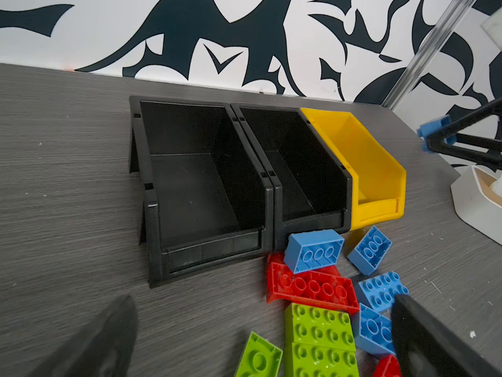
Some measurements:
In the gripper's forward direction, the gap from the tips to the yellow bin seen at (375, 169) measures 31 centimetres.
From the fingertips, the distance to the blue lego seen at (312, 251) comes to 20 centimetres.
Taken left-right from the claw, the yellow bin is located 19 centimetres right.
Laterally, the blue brick seen at (377, 290) lies away from the gripper tips by 14 centimetres right.
The approach-axis offset between the TCP and the blue brick seen at (377, 290) is 15 centimetres.
